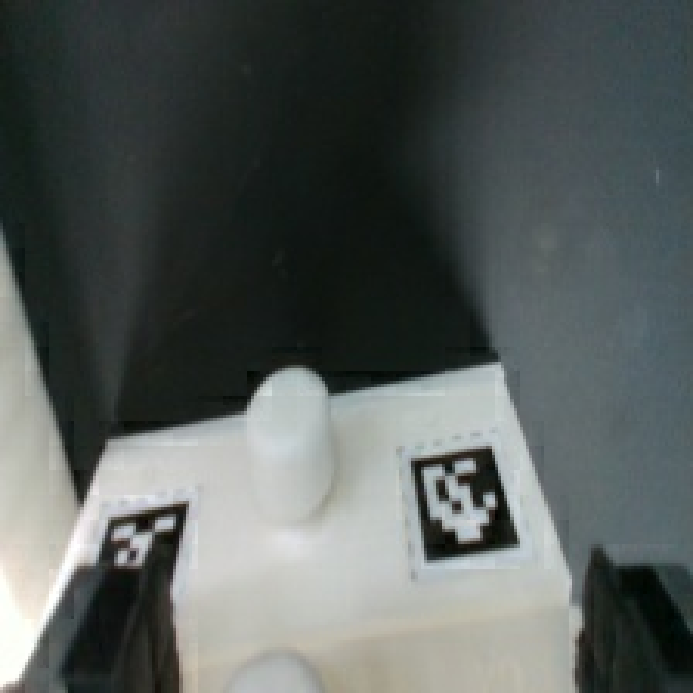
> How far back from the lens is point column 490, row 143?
roughly 120 mm
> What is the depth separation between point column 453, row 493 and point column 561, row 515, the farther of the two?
roughly 41 mm
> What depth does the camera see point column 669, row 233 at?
roughly 128 mm
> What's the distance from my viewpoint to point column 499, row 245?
roughly 127 mm
